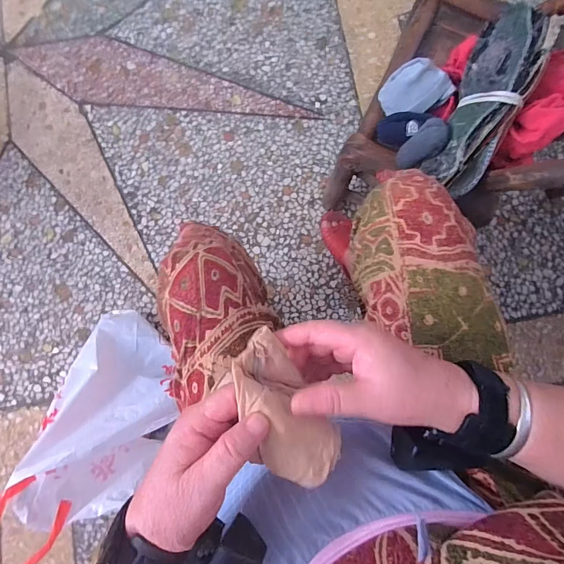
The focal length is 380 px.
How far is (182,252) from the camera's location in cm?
39.5

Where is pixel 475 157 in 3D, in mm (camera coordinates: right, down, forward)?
(274, -176, 533)

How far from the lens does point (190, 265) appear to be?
380 mm

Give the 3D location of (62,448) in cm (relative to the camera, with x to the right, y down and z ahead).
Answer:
(-34.4, 26.2, 59.8)

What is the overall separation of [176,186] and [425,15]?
609mm

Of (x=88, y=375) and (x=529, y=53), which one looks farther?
(x=88, y=375)

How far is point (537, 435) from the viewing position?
25.8cm

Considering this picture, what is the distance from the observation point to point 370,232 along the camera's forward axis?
42.0cm

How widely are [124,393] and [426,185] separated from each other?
629mm

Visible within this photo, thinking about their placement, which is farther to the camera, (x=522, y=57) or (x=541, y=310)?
(x=541, y=310)

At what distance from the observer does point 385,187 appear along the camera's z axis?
0.426 meters

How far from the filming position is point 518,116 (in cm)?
54.8

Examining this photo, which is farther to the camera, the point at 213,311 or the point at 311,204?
the point at 311,204

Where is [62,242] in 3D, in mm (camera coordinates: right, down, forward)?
(-512, -93, 877)

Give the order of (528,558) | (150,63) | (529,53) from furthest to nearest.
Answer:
(150,63), (529,53), (528,558)

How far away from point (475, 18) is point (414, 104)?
21.8 cm

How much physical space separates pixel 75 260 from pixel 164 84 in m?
0.488

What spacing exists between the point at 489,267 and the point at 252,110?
68.5cm

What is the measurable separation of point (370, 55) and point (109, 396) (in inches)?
38.96

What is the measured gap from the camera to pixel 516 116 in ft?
1.777

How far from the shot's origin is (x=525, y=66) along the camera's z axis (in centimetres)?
49.0

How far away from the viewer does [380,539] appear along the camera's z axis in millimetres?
275

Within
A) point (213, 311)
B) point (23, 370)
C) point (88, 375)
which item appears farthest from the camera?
point (23, 370)
